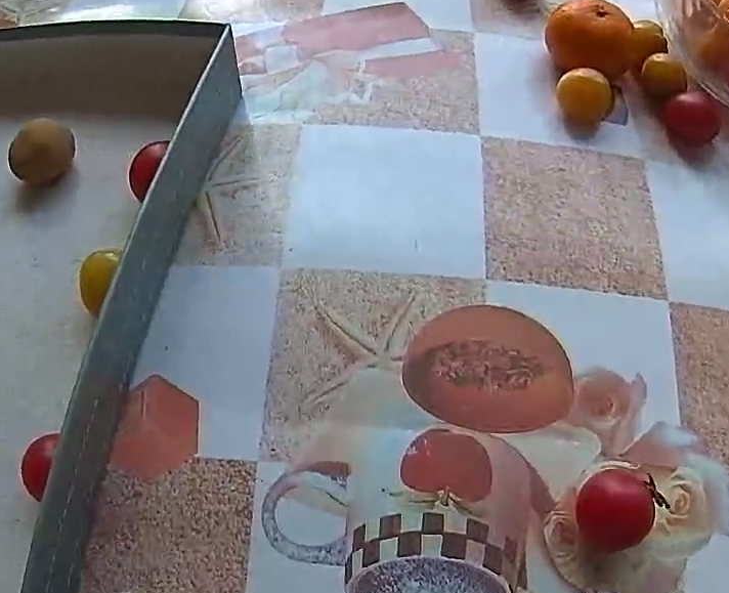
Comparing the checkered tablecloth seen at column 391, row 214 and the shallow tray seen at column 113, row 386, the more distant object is the checkered tablecloth.
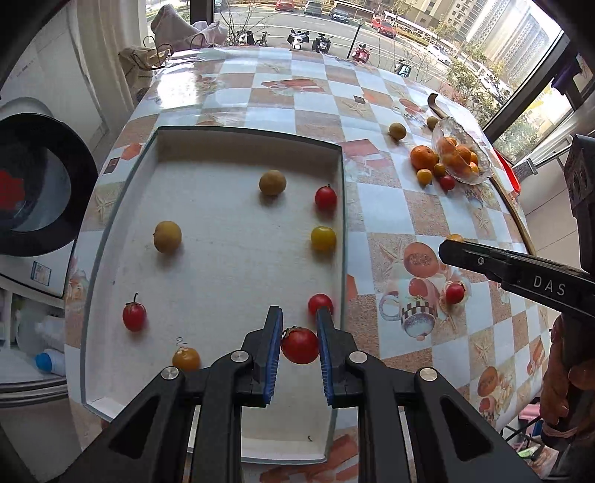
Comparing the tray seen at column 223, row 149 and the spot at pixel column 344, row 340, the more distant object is the tray seen at column 223, row 149.
